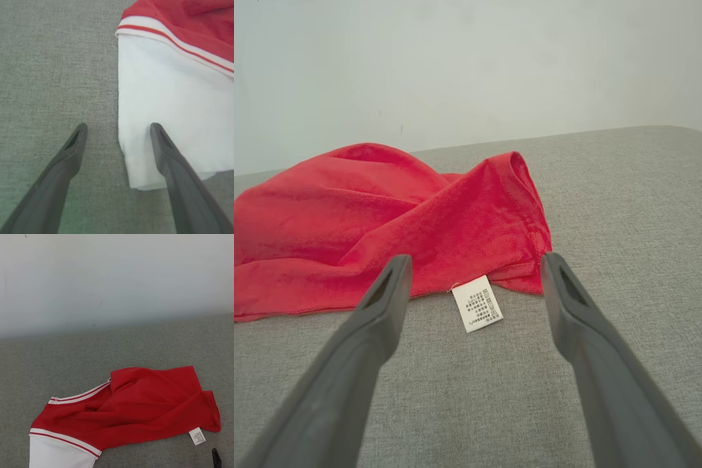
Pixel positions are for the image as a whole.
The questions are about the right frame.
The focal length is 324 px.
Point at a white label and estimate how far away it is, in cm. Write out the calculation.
Location: (477, 302)
Opposite edges: (468, 282), (485, 326)
Size in pixels = sqrt((485 - 468)^2 + (326 - 282)^2) = 47 px
True size ≈ 3.2 cm
Distance from the camera = focal length * true size / size in pixels = 324 * 3.2 / 47 = 22.1 cm
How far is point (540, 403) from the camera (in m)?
0.171
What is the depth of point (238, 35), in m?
0.531
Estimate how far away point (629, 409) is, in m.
0.060
